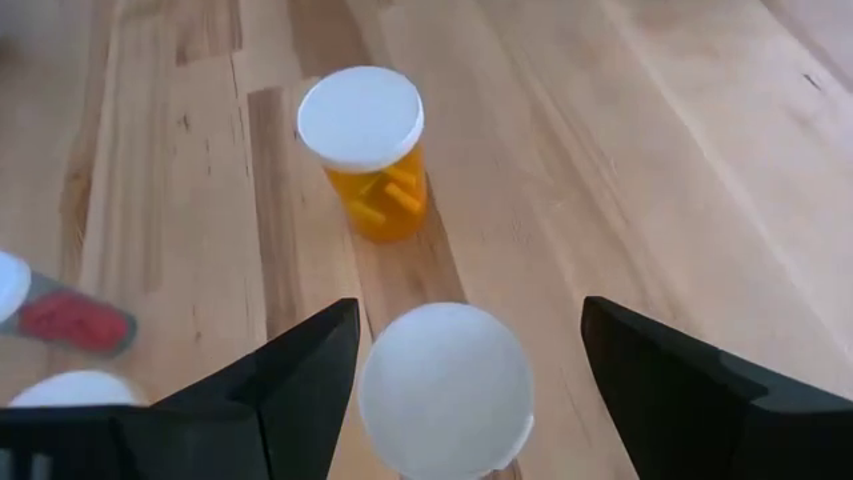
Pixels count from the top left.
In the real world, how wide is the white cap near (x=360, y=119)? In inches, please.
1.8 inches.
